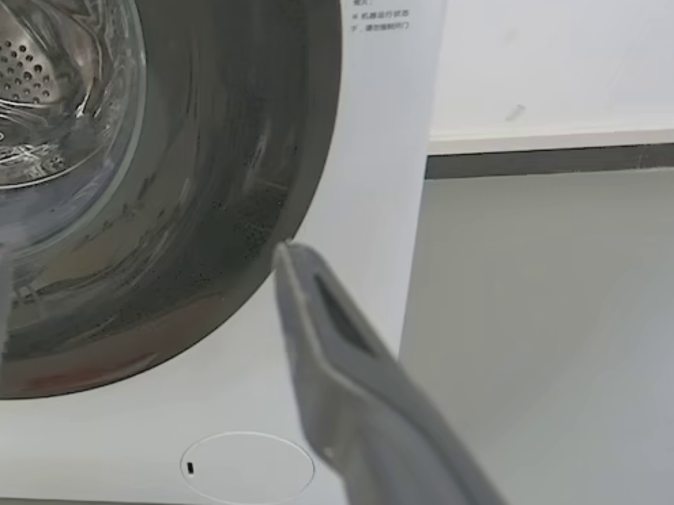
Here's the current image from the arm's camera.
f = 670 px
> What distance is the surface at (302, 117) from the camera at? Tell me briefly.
Its depth is about 0.352 metres.
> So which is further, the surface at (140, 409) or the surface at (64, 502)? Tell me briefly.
The surface at (64, 502) sits farther back.
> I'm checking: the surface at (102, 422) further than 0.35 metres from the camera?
Yep.
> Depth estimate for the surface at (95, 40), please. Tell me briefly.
0.395 metres or so.
